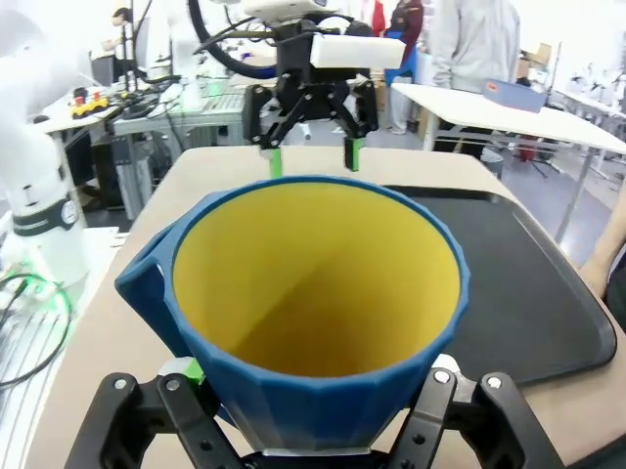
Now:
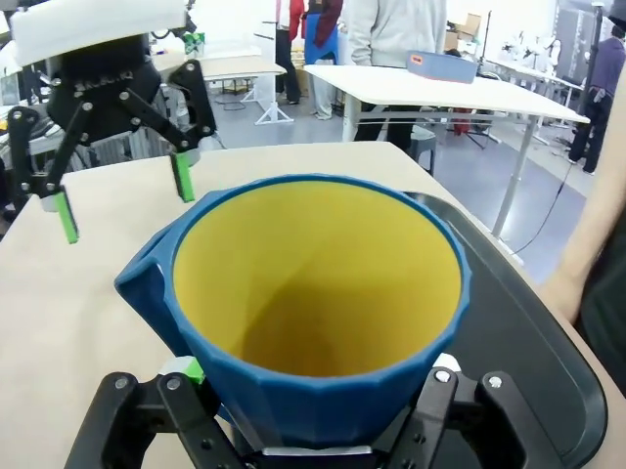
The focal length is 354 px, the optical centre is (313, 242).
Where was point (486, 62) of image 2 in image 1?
[555, 92]
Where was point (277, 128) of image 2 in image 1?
hidden
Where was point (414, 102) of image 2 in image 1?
[486, 125]
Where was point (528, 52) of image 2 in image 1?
[595, 84]
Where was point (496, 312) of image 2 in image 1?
[541, 272]
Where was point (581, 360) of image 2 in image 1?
[597, 308]
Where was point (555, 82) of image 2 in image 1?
[618, 117]
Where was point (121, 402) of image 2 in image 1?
on the gripper
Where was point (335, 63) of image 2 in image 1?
[413, 81]
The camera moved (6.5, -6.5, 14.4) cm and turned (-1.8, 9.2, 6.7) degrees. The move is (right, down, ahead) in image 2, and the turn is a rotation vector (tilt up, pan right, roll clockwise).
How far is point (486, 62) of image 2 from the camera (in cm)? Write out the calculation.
Same point in image 1: (555, 92)
Lens distortion: too large to triangulate
Estimated depth ~ 333.9 cm
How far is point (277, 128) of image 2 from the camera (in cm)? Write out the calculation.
Same point in image 1: hidden, so can't triangulate
Estimated depth ~ 309.3 cm
